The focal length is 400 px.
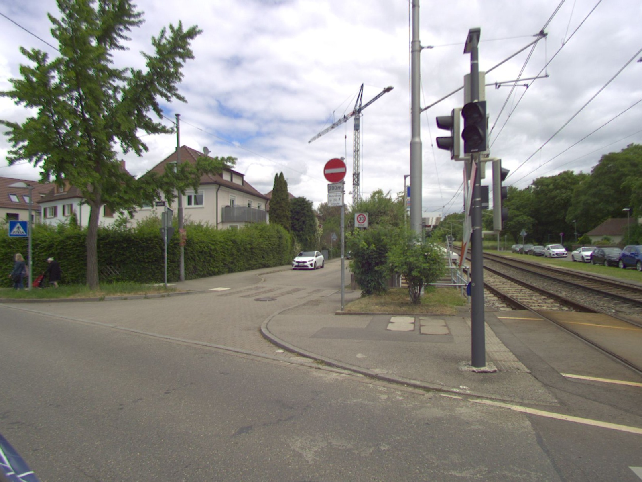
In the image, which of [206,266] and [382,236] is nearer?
[382,236]

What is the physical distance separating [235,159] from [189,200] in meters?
22.5

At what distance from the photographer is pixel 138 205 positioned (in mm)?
16690

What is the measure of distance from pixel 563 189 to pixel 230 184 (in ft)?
220

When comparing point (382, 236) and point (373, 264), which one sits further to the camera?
point (373, 264)

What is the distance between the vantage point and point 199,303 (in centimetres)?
1296

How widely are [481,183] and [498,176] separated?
27 cm

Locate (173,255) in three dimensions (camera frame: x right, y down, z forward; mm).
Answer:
(-7347, 688, 19771)

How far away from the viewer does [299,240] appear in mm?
40229

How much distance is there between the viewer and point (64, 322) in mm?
9094

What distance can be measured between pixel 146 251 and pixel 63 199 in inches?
1311

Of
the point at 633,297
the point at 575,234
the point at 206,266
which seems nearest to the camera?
the point at 633,297

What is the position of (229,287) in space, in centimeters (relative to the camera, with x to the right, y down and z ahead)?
(-416, 206, 1808)

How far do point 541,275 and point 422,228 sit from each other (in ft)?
37.6

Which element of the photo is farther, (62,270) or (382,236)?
(62,270)

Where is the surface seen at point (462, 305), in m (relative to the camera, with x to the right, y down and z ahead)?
(3.44, 1.54, 9.87)

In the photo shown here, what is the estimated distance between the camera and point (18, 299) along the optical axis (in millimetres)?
13768

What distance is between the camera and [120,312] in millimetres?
10687

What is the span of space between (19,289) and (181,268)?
671cm

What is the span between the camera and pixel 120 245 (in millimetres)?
18021

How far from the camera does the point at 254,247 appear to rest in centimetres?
2851

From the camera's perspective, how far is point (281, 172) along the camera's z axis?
3739 cm

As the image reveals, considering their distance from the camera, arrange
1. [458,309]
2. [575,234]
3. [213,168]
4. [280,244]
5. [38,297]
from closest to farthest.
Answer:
1. [458,309]
2. [38,297]
3. [213,168]
4. [280,244]
5. [575,234]
